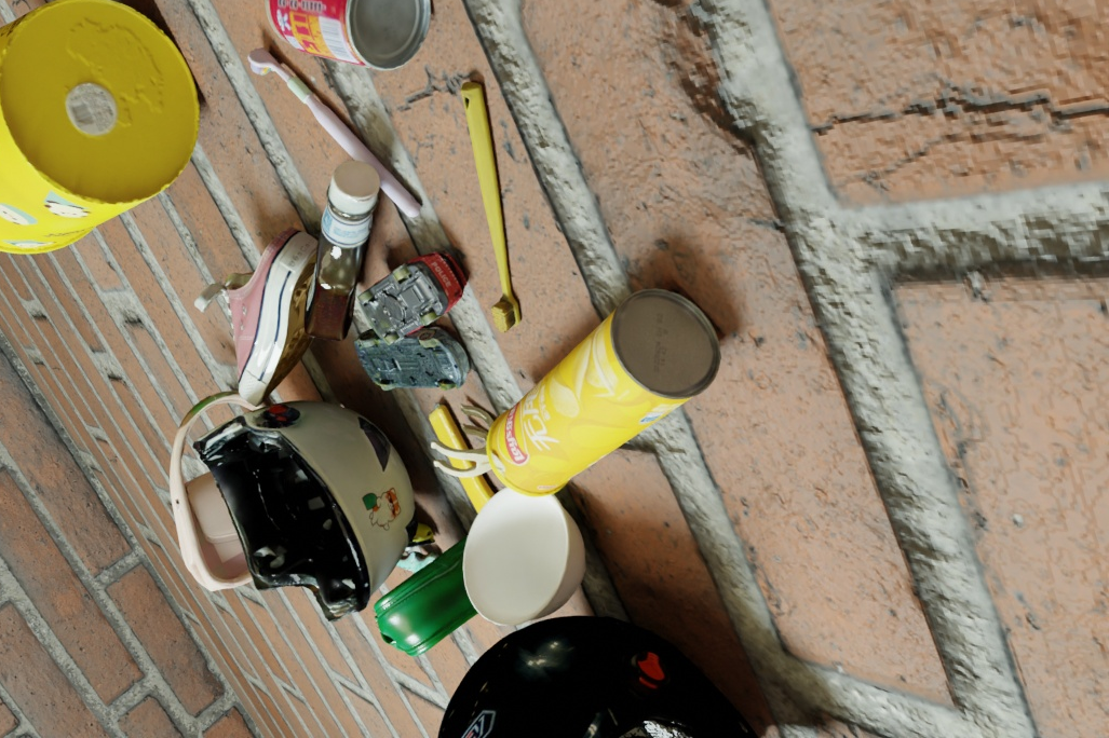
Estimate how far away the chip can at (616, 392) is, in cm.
65.5
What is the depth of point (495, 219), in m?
0.664
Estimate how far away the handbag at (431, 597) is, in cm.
98.9
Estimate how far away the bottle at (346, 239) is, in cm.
79.9
